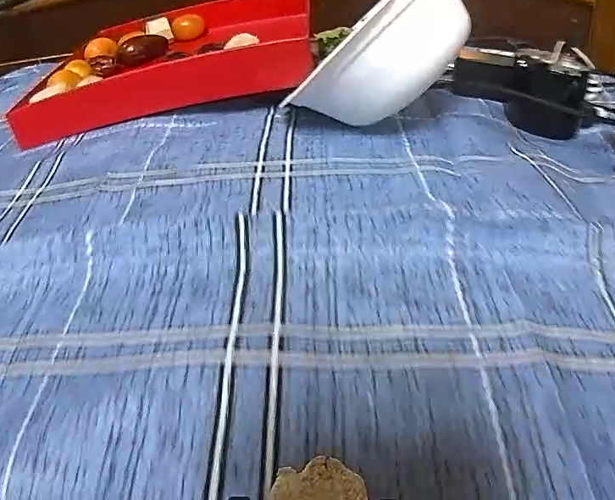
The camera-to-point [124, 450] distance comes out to 5.7 in.
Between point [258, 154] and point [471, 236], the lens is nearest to point [471, 236].
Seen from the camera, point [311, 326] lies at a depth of 7.3 in.
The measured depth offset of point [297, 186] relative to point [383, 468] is 5.2 in.
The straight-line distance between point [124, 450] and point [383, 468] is 3.1 in.
